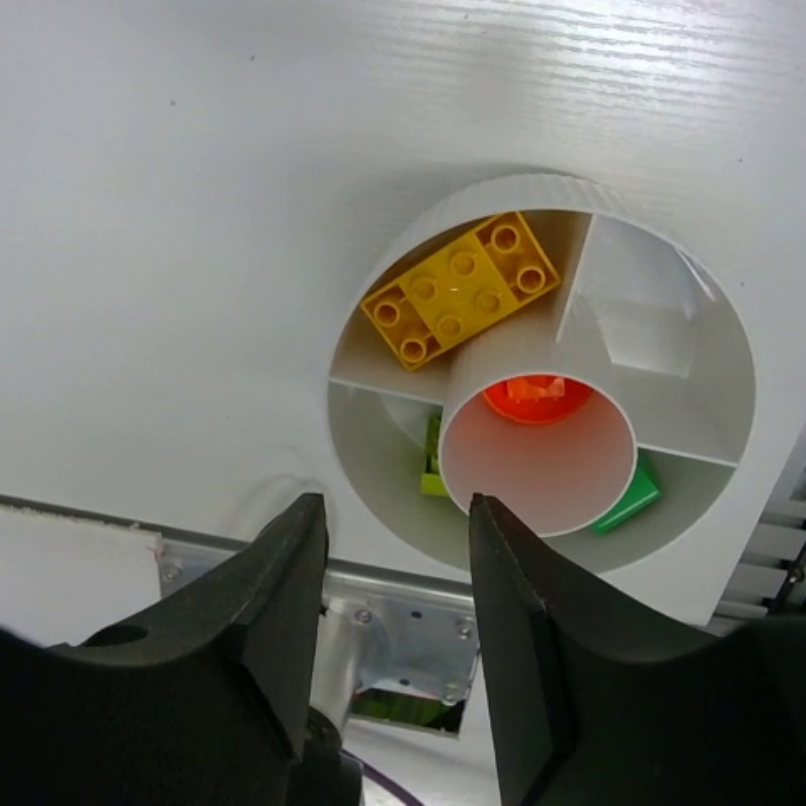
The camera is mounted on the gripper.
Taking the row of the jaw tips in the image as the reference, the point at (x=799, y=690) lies below it.
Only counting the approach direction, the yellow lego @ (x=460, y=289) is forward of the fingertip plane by 0.099 meters.
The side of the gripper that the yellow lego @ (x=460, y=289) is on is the right.
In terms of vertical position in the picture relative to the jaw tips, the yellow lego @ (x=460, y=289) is further up.
